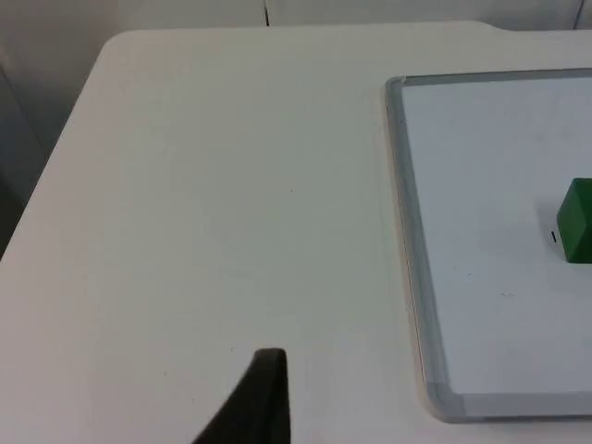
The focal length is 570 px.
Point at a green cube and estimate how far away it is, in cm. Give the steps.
Location: (574, 216)
Opposite edges: (574, 179), (574, 263)
Size in pixels = 263 - 179 = 84 px
Actual size ≈ 6.7 cm
Distance from the camera = focal length · actual size / size in pixels = 570 · 6.7 / 84 = 45.5 cm
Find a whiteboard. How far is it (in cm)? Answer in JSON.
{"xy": [490, 147], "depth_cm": 56.6}
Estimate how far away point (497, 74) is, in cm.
64.0
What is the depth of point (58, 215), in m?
0.538
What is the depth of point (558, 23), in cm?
74.7
